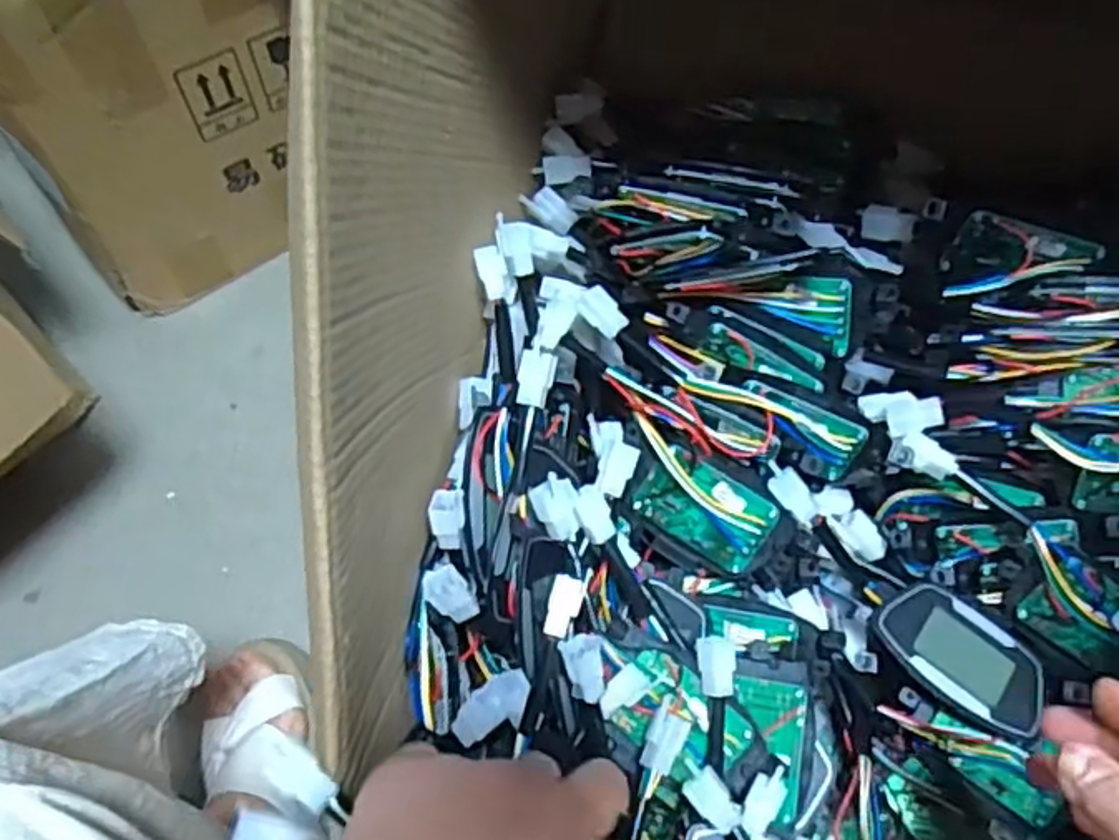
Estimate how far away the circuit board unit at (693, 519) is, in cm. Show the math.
Edges: (636, 473), (767, 554)
Physical span ≈ 9.1 cm
Span in pixels = √((767 - 636)² + (554 - 473)²) = 154 px
Focal length ≈ 940 px
Distance = focal length · physical span / span in pixels = 940 · 9.1 / 154 = 55.5 cm
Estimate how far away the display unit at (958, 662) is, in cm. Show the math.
Edges: (877, 611), (1039, 730)
Physical span ≈ 11.6 cm
Span in pixels = √((1039 - 877)² + (730 - 611)²) = 201 px
Distance = focal length · physical span / span in pixels = 940 · 11.6 / 201 = 54.2 cm
